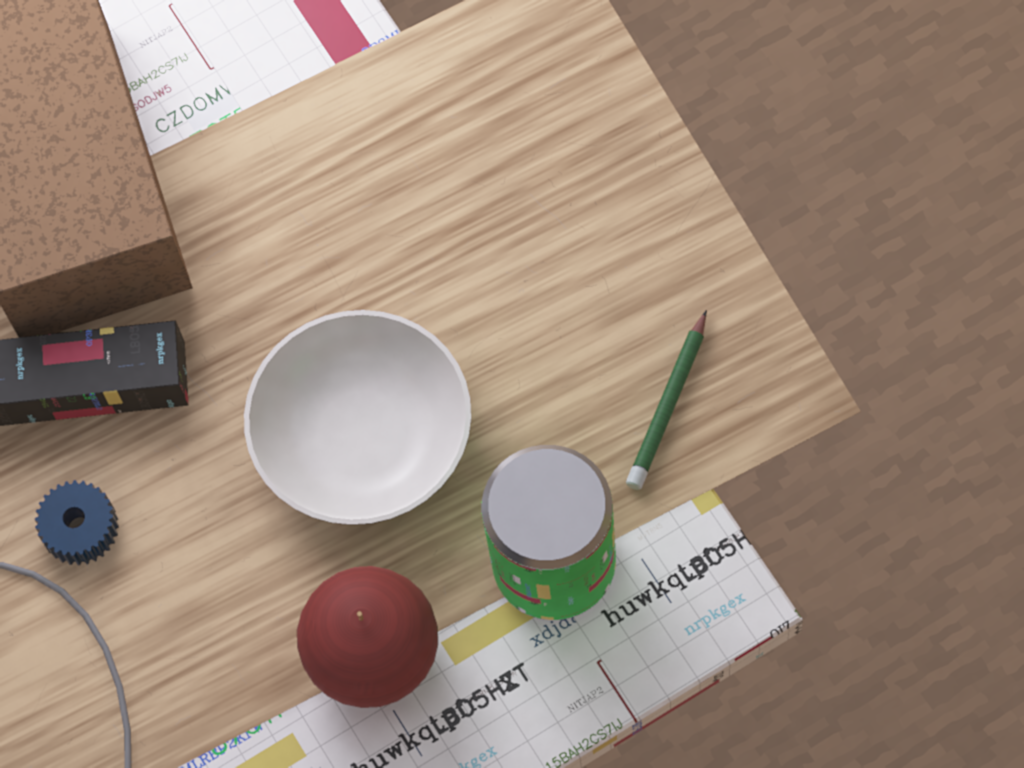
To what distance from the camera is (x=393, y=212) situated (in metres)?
1.876

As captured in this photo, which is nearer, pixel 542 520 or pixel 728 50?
pixel 542 520

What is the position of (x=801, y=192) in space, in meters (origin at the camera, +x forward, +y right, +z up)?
(2.643, 0.255, 0.169)

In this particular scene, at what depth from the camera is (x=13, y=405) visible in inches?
71.19

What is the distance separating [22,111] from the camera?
1823 mm

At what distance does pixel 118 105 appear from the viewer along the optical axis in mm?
1821

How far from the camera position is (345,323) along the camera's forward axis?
5.974 feet

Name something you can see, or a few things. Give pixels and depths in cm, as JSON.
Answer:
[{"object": "can", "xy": [550, 531], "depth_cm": 168.1}, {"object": "bowl", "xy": [357, 417], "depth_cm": 182.5}]

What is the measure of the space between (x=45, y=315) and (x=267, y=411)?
150 millimetres

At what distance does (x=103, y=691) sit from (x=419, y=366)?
0.892 ft

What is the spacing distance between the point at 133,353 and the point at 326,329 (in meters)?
0.117

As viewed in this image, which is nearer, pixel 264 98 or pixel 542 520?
pixel 542 520

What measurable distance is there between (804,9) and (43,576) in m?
1.149

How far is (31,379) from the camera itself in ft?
5.936

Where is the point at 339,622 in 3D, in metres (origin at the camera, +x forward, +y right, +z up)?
(1.706, -0.098, -0.136)

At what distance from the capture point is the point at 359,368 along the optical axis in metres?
1.833

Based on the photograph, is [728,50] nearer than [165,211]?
No

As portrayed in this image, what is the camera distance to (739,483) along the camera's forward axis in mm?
2551
